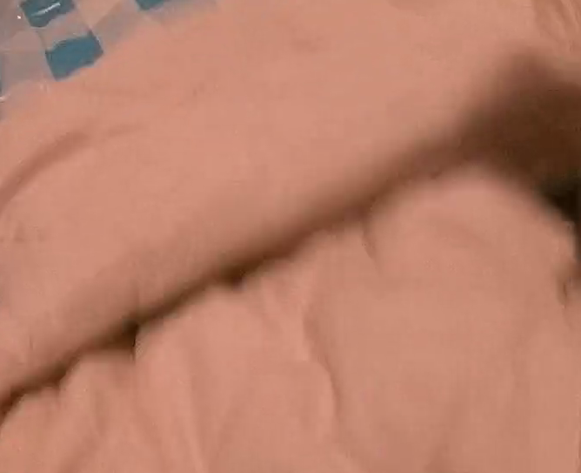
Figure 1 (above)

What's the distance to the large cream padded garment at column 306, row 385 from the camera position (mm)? 140
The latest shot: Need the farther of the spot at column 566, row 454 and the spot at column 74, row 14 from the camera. spot at column 74, row 14
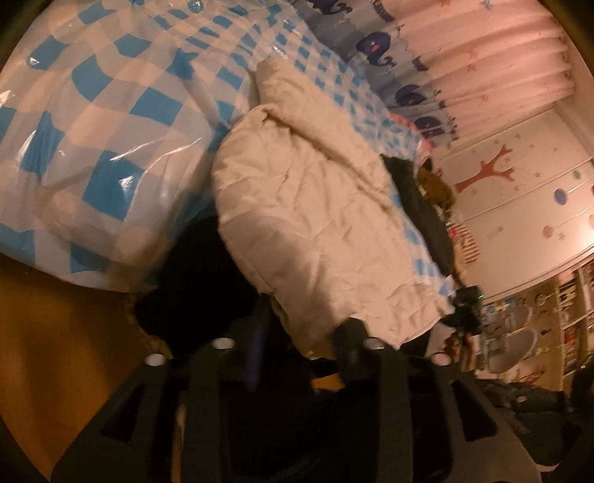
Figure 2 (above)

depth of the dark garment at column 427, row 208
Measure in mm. 878
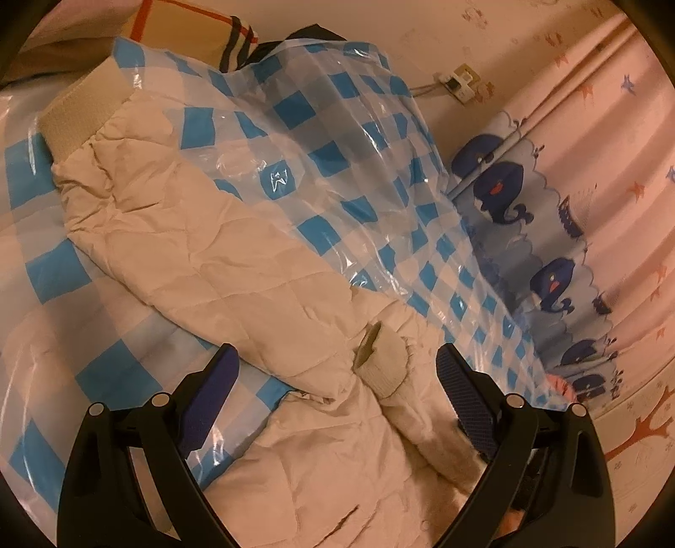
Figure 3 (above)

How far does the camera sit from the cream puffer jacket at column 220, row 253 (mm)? 258
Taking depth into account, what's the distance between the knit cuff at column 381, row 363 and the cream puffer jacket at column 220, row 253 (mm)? 212
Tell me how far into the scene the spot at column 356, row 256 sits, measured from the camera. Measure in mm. 420
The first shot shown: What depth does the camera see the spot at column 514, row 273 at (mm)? 146
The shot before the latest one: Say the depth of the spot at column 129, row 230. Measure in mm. 185
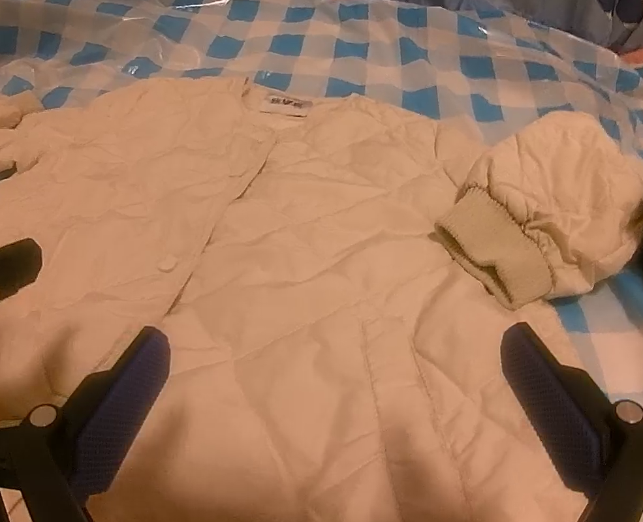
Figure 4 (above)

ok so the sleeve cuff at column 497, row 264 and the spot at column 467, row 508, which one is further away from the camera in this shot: sleeve cuff at column 497, row 264
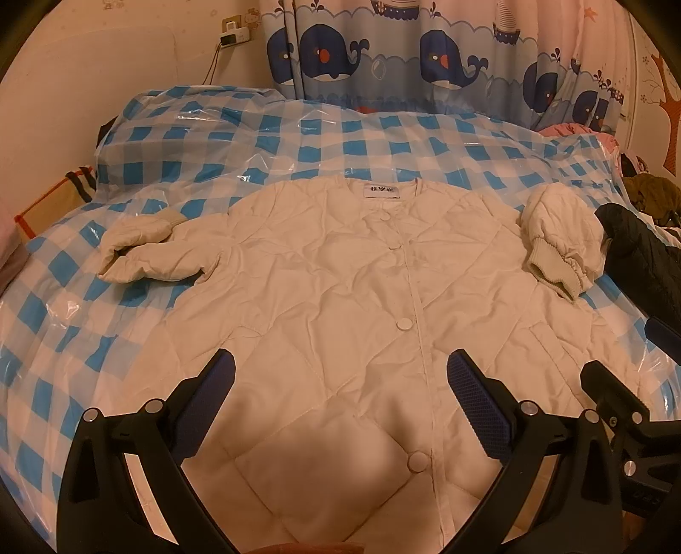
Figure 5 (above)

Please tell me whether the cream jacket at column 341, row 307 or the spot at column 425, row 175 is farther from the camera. spot at column 425, row 175
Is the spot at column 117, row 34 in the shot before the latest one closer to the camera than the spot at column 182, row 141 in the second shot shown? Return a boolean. false
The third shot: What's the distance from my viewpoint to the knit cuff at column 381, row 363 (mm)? 274
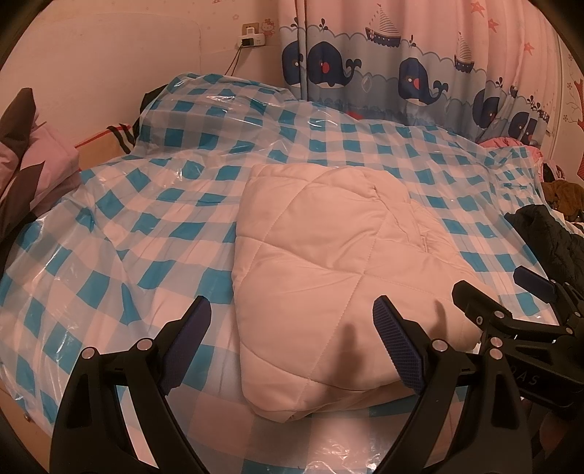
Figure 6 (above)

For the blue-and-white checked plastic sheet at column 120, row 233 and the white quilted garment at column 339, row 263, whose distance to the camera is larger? blue-and-white checked plastic sheet
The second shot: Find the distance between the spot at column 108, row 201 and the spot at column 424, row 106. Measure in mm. 1764
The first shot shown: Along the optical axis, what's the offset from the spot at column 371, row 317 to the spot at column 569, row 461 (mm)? -50
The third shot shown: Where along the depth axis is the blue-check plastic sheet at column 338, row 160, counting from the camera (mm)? 422
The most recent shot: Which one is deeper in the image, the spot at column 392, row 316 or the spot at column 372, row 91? spot at column 372, row 91
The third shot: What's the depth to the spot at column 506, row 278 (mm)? 853
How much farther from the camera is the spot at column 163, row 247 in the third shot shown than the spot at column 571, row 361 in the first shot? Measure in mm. 87
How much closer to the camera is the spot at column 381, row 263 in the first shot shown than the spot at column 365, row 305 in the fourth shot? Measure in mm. 98
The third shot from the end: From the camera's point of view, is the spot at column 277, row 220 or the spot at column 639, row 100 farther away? spot at column 639, row 100
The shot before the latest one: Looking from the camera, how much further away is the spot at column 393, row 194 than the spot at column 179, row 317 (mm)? 225
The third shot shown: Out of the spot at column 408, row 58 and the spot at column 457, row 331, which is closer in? spot at column 457, row 331
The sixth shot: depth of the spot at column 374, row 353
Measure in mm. 135
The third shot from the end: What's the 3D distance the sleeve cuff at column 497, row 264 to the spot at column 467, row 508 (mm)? 177
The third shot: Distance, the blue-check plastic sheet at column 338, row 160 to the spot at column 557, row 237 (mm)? 854
